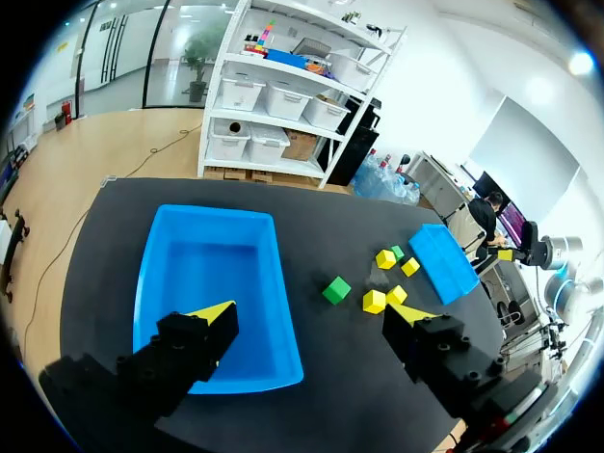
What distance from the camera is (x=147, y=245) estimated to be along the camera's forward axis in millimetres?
188

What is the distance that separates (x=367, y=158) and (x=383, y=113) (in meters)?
0.596

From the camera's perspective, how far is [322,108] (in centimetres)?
130.8

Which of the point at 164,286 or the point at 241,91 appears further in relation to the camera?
the point at 241,91

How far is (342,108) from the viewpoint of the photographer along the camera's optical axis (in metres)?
1.331

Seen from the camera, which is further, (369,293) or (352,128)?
(352,128)

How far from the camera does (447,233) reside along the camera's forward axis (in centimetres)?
53.7

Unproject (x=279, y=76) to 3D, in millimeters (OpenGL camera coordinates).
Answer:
(-197, 1249, -1349)

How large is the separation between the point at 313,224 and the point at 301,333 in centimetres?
22.8

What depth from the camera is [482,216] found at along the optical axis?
1252 mm

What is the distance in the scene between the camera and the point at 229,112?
1.115 meters

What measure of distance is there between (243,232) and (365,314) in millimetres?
248

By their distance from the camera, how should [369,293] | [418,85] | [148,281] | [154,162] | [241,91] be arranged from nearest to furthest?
[148,281] → [369,293] → [241,91] → [154,162] → [418,85]

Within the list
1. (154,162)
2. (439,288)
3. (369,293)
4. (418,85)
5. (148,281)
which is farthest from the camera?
(418,85)

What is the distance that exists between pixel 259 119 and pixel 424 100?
1969 mm

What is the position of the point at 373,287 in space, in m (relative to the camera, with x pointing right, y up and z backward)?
(0.139, -0.120, -0.368)

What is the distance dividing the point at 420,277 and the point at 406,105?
2.199 m

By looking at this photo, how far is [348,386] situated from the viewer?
221 mm

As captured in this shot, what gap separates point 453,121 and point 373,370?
10.297 feet

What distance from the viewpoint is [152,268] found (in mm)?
192

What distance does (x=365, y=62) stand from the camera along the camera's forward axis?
1.330 m

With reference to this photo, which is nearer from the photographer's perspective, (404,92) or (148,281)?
(148,281)

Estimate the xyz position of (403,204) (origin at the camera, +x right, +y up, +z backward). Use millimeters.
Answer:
(378, 83, -692)
